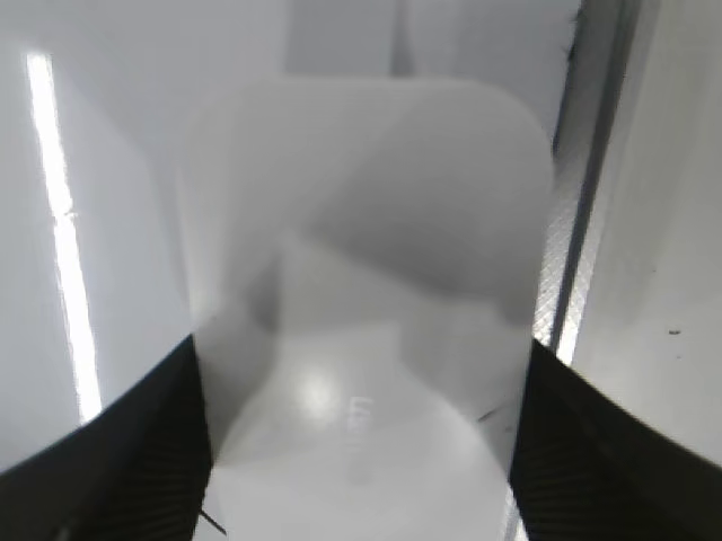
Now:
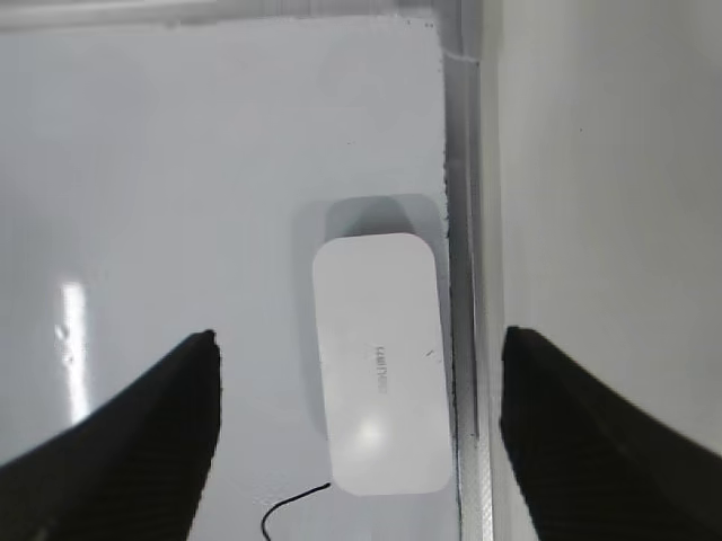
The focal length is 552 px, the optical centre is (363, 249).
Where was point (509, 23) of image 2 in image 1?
out of view
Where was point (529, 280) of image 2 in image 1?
[702, 156]
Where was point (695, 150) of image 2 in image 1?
out of view
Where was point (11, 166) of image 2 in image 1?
out of view
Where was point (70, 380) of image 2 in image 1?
out of view
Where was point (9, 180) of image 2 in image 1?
out of view
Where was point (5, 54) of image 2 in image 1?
out of view
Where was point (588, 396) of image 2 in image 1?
on the gripper
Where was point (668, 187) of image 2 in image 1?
out of view
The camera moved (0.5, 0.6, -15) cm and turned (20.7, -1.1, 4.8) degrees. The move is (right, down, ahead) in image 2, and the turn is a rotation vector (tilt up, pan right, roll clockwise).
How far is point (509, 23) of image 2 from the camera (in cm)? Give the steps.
Same point in image 1: out of view, so can't triangulate
Estimated depth ≈ 29.0 cm
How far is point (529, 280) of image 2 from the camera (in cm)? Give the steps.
Same point in image 1: (702, 156)
Lens distortion: small
Without the rotation = (702, 156) rotated by (-20.7, 1.1, -4.8) degrees = (715, 328)
Parallax in x = 715 − 529 = 186 px
Pixels from centre = 715 − 363 = 352 px
Depth = (focal length × move right − pixels from centre × move ahead) / parallax = (552 × 0.5 − 352 × (-15)) / 186 = (276 − (-5280)) / 186 = 5556 / 186 = 29.9 cm
